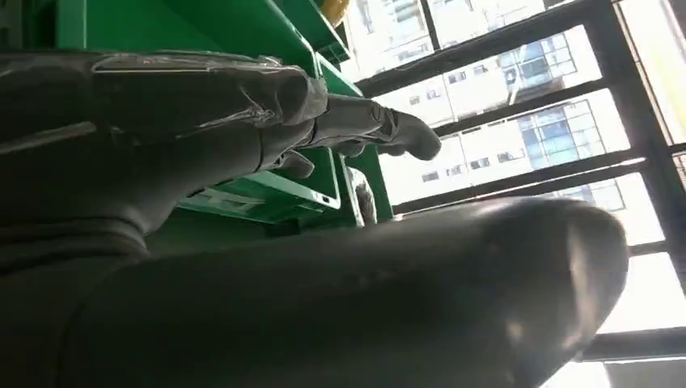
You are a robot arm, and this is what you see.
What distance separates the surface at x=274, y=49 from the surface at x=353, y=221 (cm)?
28.6 cm.
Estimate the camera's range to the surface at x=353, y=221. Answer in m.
0.524 m.
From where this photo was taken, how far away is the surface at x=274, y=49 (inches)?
20.6 in.
